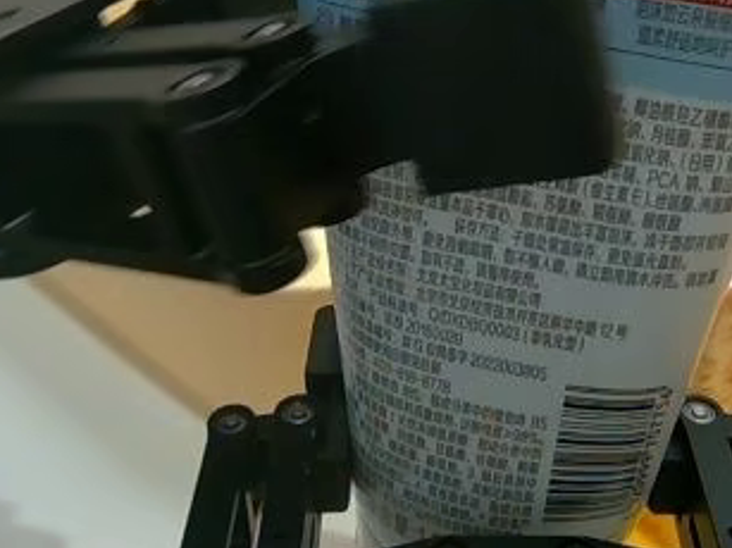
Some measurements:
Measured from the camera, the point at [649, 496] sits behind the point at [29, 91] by 2 in.
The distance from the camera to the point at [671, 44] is 3 in.
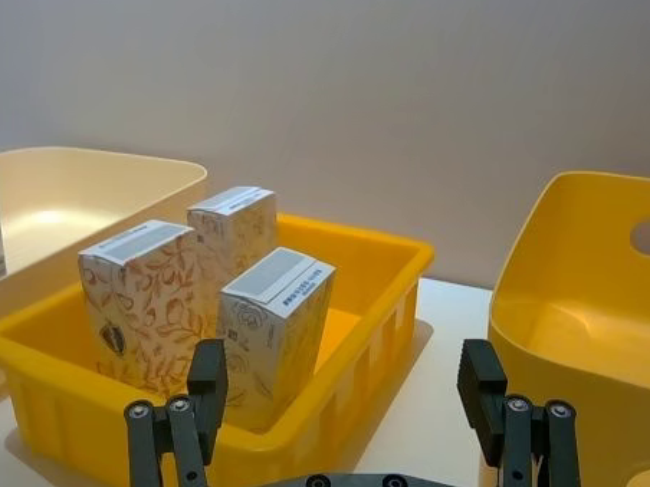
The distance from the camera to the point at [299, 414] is 9 in.
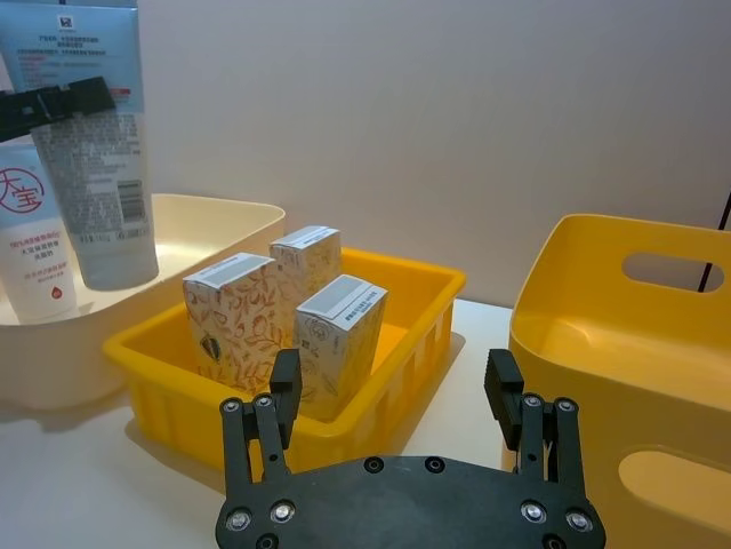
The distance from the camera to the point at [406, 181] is 20 in.
